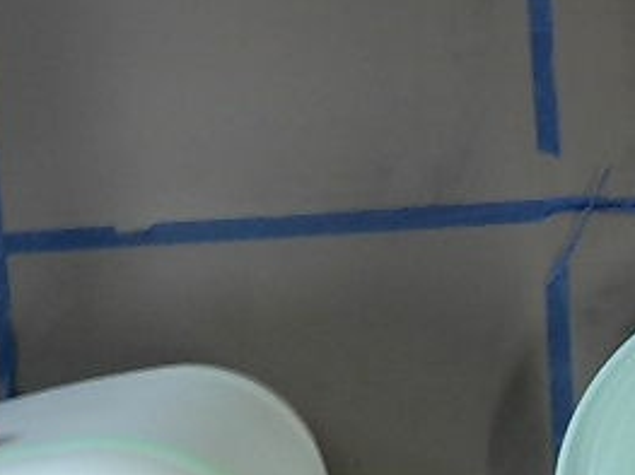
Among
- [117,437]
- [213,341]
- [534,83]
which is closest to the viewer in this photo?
[117,437]

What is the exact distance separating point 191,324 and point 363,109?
0.12m

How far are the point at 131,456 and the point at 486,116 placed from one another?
0.716ft

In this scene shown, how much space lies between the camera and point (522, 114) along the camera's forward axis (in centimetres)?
46.8

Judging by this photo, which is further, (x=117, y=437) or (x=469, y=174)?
(x=469, y=174)

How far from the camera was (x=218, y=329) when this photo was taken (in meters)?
0.49

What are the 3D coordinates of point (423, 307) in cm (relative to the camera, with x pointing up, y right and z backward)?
(-3.0, 4.6, -48.3)

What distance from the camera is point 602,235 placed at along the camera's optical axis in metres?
0.47

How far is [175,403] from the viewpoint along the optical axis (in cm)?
40.5

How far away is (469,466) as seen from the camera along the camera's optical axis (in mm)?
489

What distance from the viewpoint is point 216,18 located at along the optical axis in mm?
480

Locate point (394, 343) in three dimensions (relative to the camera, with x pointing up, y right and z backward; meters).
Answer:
(-0.046, 0.034, -0.486)

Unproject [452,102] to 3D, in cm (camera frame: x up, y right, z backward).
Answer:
(5.7, 5.7, -47.1)

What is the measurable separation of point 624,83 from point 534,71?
3.8cm

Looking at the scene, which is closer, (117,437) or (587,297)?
(117,437)

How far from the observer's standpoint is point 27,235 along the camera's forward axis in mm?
501

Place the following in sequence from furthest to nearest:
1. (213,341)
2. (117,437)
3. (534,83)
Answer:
(213,341), (534,83), (117,437)

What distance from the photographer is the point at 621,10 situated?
458mm

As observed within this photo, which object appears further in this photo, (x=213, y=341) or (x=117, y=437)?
(x=213, y=341)

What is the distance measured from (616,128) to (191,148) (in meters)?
0.18

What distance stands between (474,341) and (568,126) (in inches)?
3.98

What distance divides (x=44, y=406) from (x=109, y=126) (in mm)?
127

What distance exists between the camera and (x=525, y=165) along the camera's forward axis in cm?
47.0
